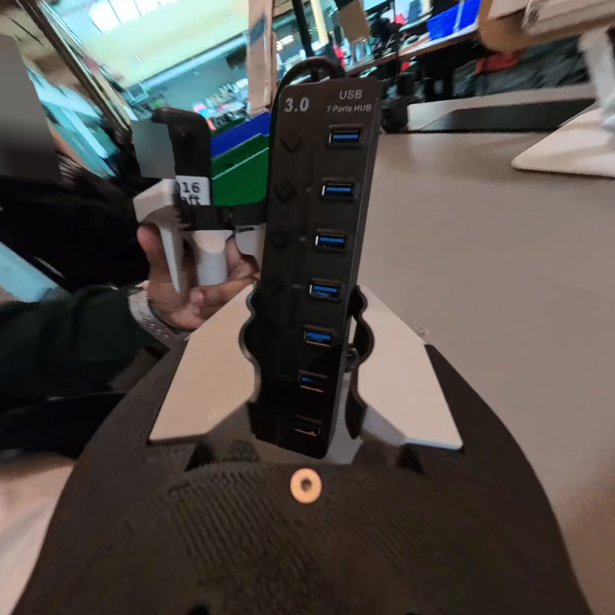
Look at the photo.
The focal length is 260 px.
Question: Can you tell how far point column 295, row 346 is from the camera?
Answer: 12.8 centimetres

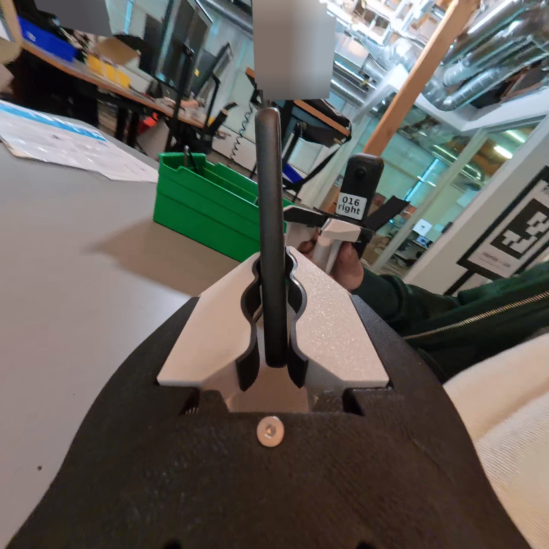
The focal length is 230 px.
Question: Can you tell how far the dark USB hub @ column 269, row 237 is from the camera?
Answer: 10.3 centimetres

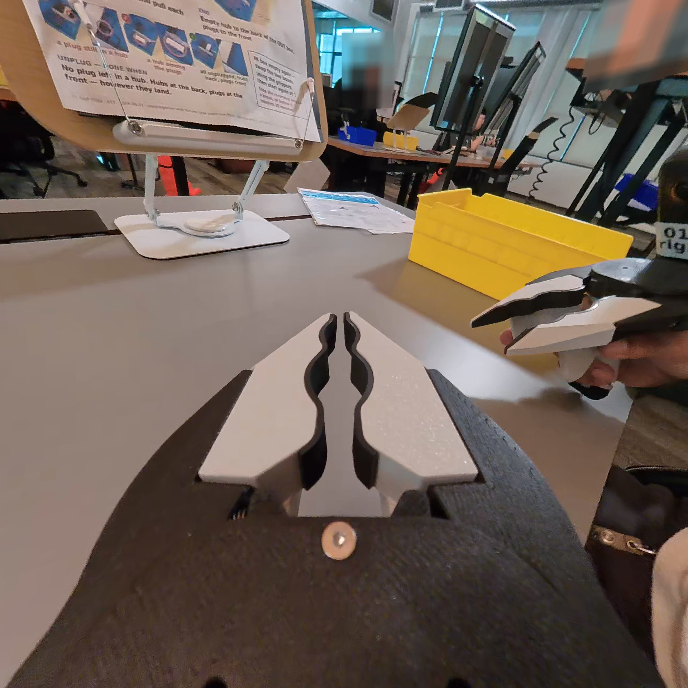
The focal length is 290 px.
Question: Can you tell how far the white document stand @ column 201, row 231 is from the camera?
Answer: 43.9 centimetres

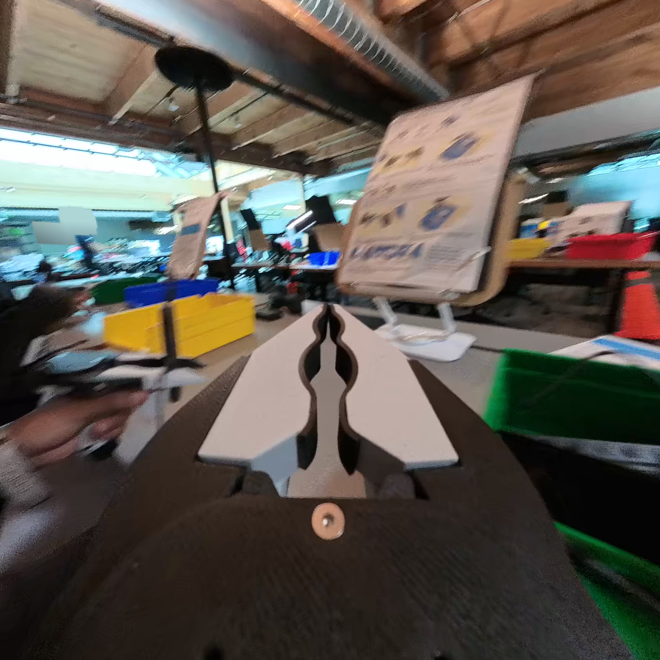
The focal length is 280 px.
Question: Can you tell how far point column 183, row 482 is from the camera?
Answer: 5.9 centimetres

